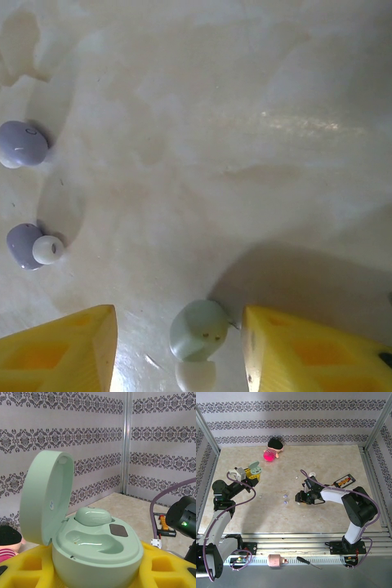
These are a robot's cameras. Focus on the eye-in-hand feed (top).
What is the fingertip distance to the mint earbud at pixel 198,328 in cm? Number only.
0.6
